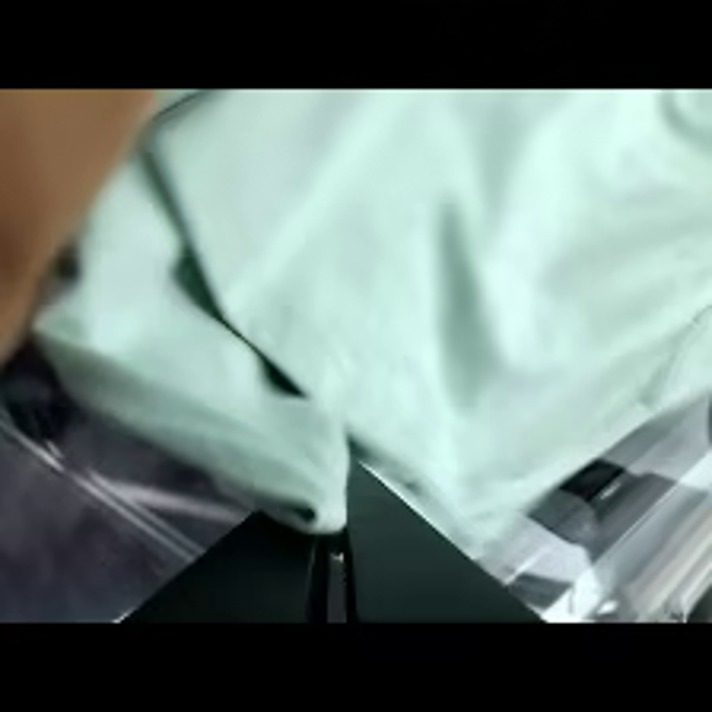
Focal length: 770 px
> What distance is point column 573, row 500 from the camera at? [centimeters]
It's about 46.2 centimeters away.
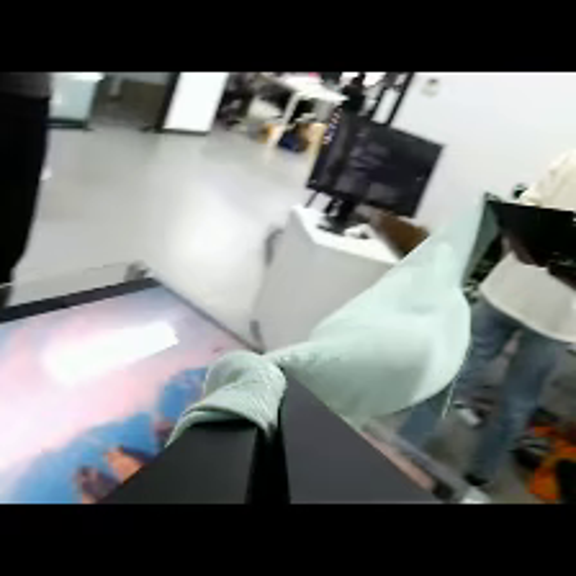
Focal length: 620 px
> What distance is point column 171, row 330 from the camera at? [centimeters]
It's about 133.2 centimeters away.
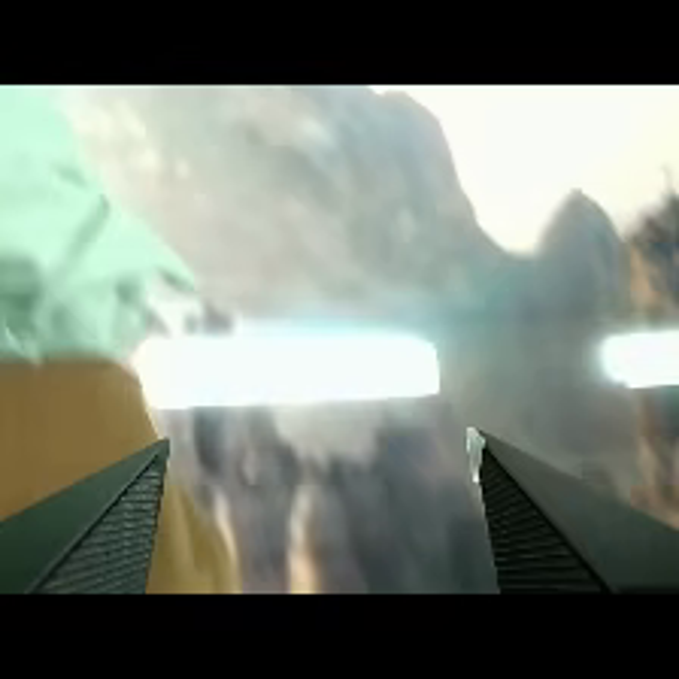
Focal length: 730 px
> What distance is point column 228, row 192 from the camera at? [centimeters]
It's about 35.1 centimeters away.
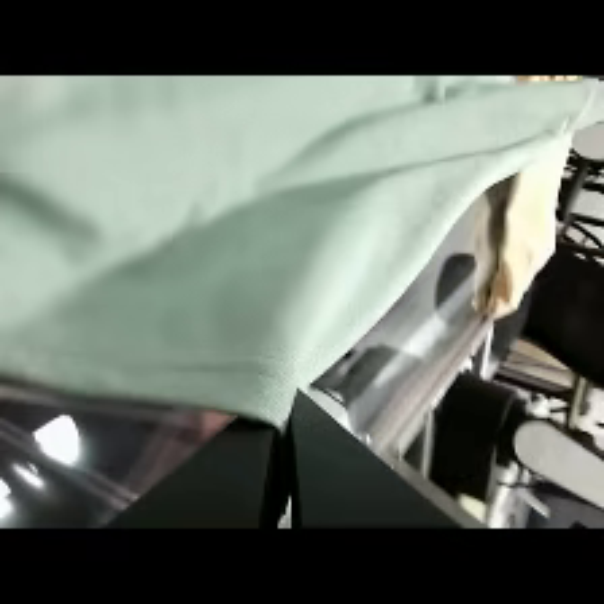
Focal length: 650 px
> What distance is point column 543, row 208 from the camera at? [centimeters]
It's about 83.9 centimeters away.
